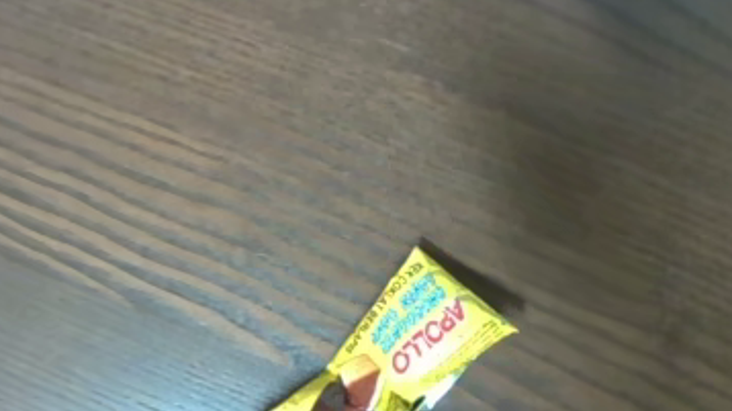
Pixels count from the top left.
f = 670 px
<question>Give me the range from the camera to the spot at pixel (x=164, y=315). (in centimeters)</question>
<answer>approx. 29 centimeters</answer>
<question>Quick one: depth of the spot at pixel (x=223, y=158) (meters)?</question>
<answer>approx. 0.31 meters</answer>
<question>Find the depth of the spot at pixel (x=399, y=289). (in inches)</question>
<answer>approx. 12 inches</answer>
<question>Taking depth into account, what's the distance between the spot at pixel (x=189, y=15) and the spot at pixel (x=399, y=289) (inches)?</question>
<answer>approx. 6 inches</answer>
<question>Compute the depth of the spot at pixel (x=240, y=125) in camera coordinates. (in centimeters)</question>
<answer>approx. 31 centimeters</answer>
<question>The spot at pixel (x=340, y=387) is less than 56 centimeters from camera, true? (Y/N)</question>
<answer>Y</answer>
